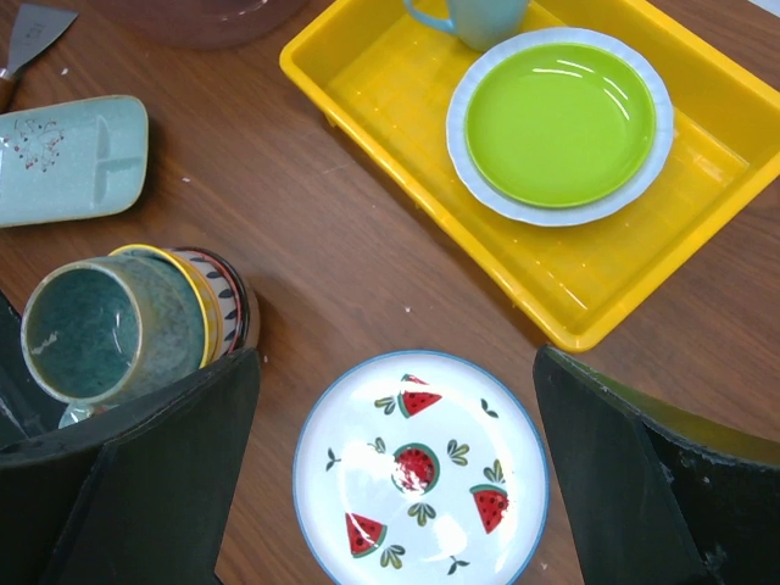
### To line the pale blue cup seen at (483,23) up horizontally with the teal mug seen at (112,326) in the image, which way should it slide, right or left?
left

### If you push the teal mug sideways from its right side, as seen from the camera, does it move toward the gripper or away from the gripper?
away from the gripper

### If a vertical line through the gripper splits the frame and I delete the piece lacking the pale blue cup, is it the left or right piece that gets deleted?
left

